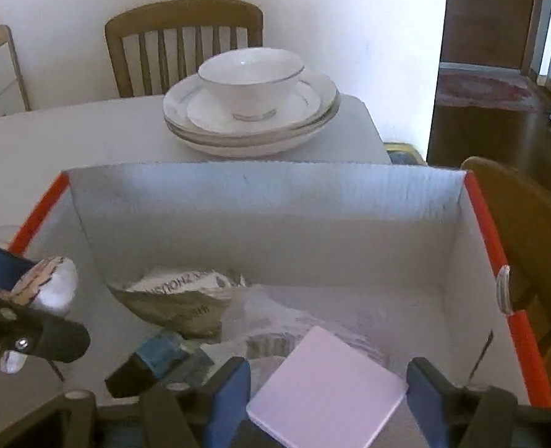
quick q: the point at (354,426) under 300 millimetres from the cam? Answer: yes
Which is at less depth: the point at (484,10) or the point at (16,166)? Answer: the point at (16,166)
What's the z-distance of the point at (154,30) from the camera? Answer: 1099 millimetres
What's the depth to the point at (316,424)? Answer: 117 millimetres
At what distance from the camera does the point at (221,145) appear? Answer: 451 millimetres
